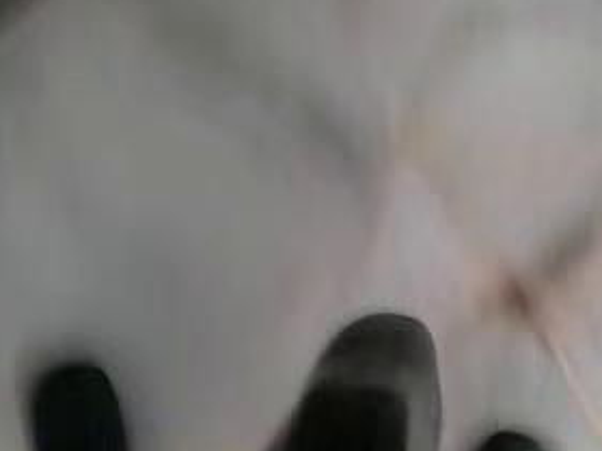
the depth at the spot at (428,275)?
65.7 cm

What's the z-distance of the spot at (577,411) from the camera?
61.4 cm

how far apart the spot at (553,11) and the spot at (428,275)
23.0 cm

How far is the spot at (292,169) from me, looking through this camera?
70.0 cm

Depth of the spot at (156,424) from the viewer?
68.2 cm

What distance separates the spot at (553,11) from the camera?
67.5 cm

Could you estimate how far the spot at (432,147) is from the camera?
67.5 cm

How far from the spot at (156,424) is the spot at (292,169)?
22.3 cm

